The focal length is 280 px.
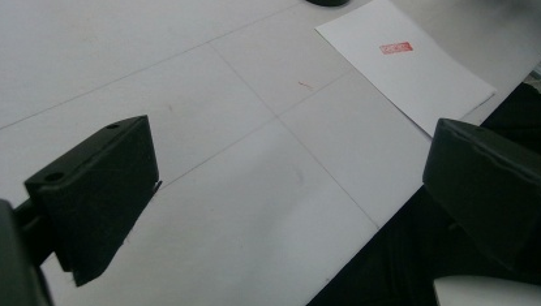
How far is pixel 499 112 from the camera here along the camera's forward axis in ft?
0.94

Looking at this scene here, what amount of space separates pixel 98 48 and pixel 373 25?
254 millimetres

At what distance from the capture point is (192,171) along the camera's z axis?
0.19m

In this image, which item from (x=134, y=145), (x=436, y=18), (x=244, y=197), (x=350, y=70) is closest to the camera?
(x=134, y=145)

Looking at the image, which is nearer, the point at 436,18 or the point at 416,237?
the point at 416,237

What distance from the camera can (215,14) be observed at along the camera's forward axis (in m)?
0.26

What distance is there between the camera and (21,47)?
0.21 metres

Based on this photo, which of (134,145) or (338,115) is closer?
(134,145)

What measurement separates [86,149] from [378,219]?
0.584ft

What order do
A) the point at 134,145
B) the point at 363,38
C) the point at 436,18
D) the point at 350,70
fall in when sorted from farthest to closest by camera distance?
the point at 436,18 → the point at 363,38 → the point at 350,70 → the point at 134,145

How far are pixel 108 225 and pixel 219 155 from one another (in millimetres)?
128

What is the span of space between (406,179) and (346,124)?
61 millimetres

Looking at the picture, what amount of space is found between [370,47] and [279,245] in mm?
207

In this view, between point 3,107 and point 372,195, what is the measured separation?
10.06 inches

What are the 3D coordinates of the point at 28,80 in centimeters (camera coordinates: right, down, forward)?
(-17.0, -5.1, 19.8)

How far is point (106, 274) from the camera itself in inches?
5.99

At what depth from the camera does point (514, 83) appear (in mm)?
281

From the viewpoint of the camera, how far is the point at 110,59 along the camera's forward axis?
0.714 ft

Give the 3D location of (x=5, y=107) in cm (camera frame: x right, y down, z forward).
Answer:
(-17.5, -3.0, 18.6)

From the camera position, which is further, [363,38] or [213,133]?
[363,38]

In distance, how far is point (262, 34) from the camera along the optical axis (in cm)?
25.7

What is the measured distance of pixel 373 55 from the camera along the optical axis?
26.7 centimetres

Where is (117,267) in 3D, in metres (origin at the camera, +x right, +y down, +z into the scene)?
(-0.084, 0.063, 0.154)
